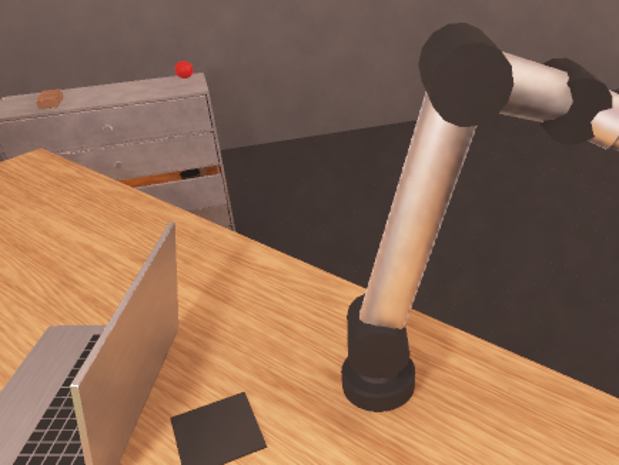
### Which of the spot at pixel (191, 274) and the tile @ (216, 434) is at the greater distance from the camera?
the spot at pixel (191, 274)

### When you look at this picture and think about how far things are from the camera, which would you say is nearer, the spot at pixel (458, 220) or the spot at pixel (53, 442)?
the spot at pixel (53, 442)

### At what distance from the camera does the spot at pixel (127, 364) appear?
around 69.8 cm

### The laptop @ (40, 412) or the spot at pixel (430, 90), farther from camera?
the laptop @ (40, 412)

